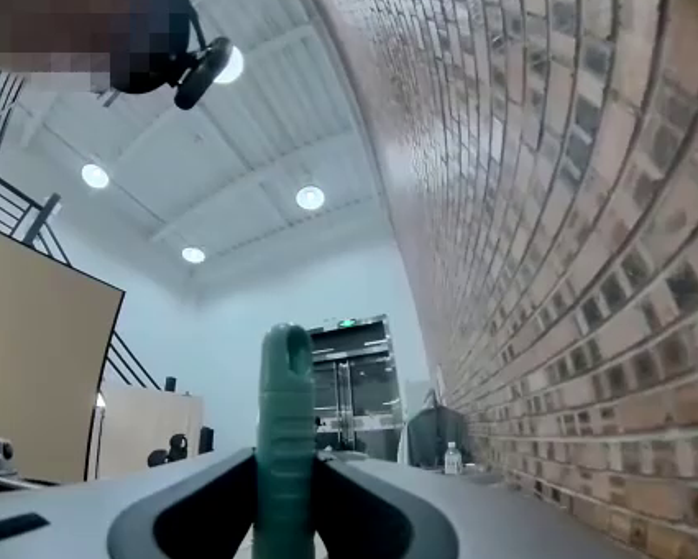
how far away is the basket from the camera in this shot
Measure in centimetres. Not in view.
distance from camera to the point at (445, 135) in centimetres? About 88cm.
